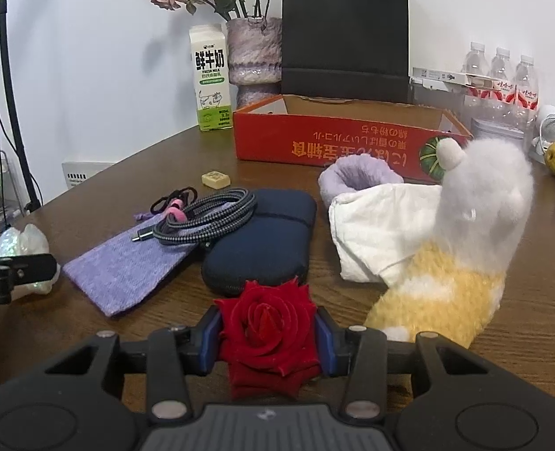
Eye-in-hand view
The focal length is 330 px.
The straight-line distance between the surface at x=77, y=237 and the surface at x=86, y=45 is 0.921 m.
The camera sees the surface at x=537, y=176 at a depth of 0.446 m.
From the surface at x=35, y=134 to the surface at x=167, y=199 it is 1.298 m.
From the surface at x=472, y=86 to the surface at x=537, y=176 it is 0.197 m.
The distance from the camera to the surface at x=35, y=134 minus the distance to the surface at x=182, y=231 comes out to 0.849 m.
